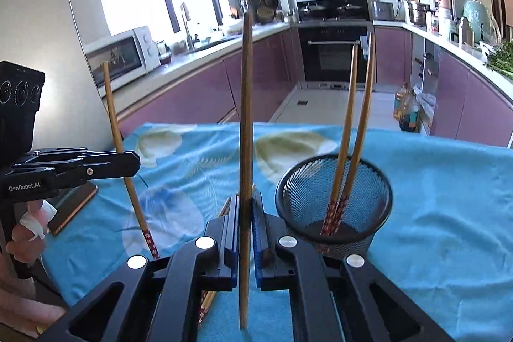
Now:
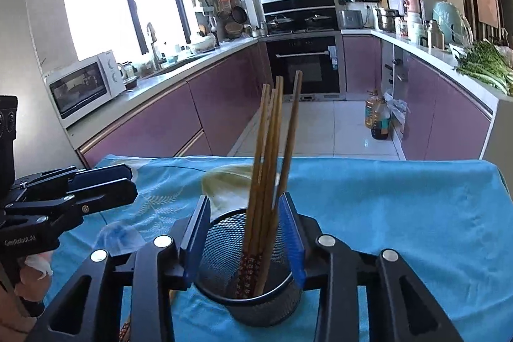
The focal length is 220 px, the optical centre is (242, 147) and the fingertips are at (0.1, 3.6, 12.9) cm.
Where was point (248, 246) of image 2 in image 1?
[335, 188]
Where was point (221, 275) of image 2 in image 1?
[303, 215]
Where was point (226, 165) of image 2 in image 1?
[281, 130]
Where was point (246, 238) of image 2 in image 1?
[334, 181]
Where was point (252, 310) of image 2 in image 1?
[338, 249]
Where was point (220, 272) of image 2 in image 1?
[301, 212]
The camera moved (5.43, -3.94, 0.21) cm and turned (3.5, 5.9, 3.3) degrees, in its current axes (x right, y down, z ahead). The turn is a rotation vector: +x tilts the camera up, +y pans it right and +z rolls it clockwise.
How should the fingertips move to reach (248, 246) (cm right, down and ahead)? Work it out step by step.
Match in image 1: (335, 188)
Lens distortion: too large to triangulate
Estimated depth ≈ 16.7 cm
Right of the camera ≈ 0.5 cm
Down from the camera ≈ 8.1 cm
Offset = (right, down, depth) - fingertips = (0.5, 8.1, 16.7) - (0.1, 3.6, 12.9) = (0.4, 4.5, 3.8) cm
If I closed now, would that point be between the fingertips? no
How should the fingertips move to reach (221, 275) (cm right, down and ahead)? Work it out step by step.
Match in image 1: (303, 215)
Lens distortion: too large to triangulate
Estimated depth ≈ 17.5 cm
Right of the camera ≈ -1.9 cm
Down from the camera ≈ 11.6 cm
Offset = (right, down, depth) - fingertips = (-1.9, 11.6, 17.5) - (0.1, 3.6, 12.9) = (-2.0, 8.0, 4.6) cm
If I closed now, would that point be between the fingertips? no
